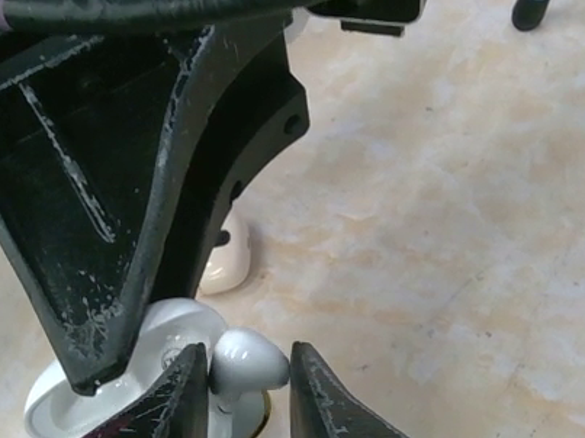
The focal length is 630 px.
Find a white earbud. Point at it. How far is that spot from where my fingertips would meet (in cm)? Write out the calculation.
Where the fingertips would meet: pixel (250, 357), depth ~ 14.9 cm
White earbud: pixel (247, 360), depth ~ 14.1 cm
Ahead = object depth - fingertip depth = 14.1 - 14.9 = -0.8 cm
Right of the fingertips ~ -0.1 cm
Down from the fingertips ~ 0.0 cm
Total distance = sqrt(ahead**2 + right**2 + down**2) = sqrt((-0.8)**2 + (-0.1)**2 + 0.0**2) = 0.8 cm
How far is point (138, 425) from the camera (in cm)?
9.5
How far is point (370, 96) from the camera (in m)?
0.425
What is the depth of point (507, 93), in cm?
38.4
